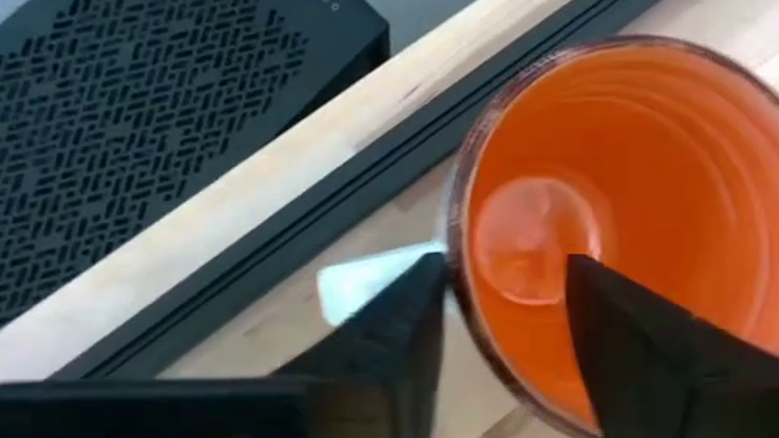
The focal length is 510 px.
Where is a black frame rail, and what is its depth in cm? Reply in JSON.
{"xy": [253, 265], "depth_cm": 18.7}
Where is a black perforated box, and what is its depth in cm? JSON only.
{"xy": [197, 35], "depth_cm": 45.0}
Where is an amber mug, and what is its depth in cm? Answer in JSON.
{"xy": [639, 162], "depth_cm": 12.9}
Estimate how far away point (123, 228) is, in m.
0.418
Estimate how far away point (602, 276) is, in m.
0.092
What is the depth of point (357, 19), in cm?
46.9
